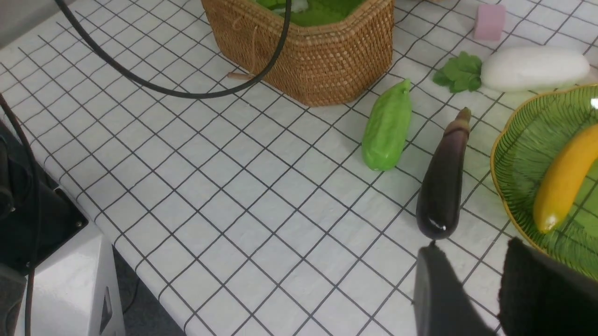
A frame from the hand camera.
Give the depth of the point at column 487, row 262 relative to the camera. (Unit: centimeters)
44.1 cm
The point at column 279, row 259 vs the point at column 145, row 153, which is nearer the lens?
The point at column 279, row 259
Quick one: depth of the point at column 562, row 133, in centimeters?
50.5 cm
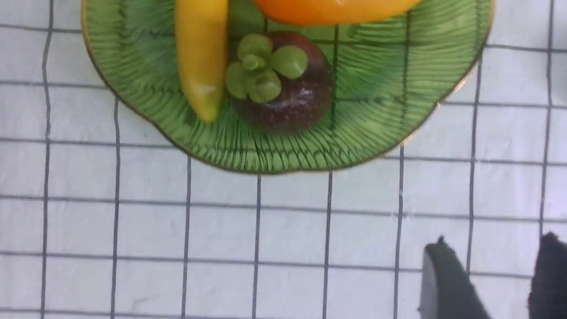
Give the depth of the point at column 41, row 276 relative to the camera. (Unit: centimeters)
34.8 cm
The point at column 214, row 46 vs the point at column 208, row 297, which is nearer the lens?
The point at column 214, row 46
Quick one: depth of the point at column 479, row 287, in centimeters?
33.0 cm
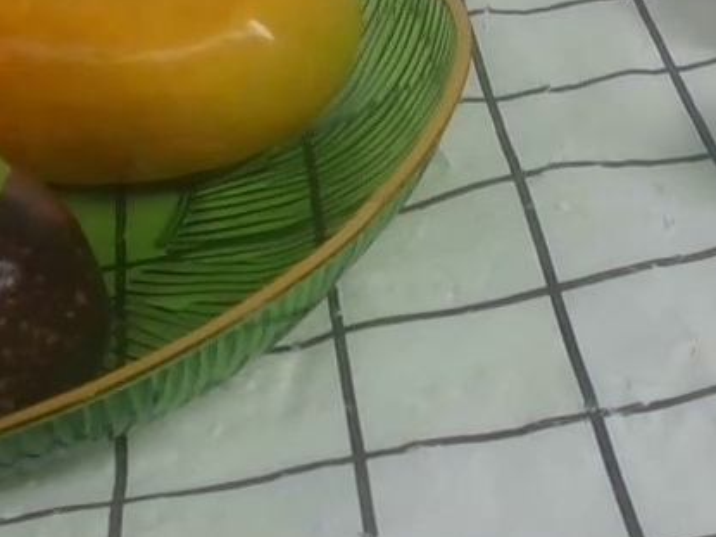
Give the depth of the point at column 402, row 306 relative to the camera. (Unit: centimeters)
34.2 cm
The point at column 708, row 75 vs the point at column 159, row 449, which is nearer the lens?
The point at column 159, row 449
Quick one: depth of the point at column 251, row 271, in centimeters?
35.9 cm
